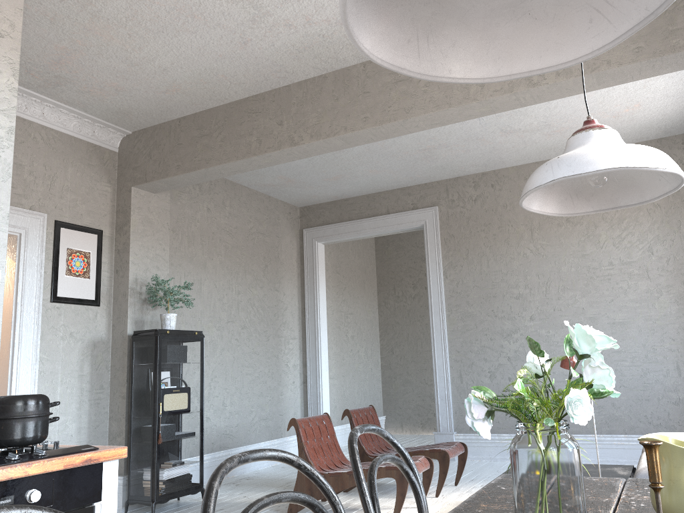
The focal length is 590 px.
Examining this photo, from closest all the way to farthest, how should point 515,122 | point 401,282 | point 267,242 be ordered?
point 515,122
point 267,242
point 401,282

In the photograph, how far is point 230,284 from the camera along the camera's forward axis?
6.70m

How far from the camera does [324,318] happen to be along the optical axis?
7.88 m

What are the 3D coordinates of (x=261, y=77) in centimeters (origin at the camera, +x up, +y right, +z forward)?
(138, -81, 455)

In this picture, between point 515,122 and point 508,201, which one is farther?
point 508,201

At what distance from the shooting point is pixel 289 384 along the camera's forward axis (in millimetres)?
7475

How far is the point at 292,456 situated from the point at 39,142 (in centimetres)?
454

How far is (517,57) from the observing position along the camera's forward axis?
0.82 m

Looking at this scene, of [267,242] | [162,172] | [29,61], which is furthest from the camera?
[267,242]

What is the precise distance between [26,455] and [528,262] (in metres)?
5.72

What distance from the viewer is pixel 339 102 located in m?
4.44

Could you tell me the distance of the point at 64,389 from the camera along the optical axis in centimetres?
472

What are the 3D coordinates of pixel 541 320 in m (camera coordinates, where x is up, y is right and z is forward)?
(-0.71, 1.91, 6.50)

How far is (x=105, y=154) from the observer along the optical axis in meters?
5.37

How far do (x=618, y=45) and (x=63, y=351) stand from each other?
4.61m

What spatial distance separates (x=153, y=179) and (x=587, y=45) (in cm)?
497

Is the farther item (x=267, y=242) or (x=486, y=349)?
(x=267, y=242)

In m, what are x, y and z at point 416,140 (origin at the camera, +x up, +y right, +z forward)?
(1.17, 0.49, 5.98)

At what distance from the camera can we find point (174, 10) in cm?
367

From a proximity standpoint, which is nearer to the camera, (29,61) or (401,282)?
(29,61)

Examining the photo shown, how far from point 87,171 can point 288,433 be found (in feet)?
12.9

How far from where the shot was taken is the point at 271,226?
755cm

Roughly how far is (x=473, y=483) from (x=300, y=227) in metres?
4.17
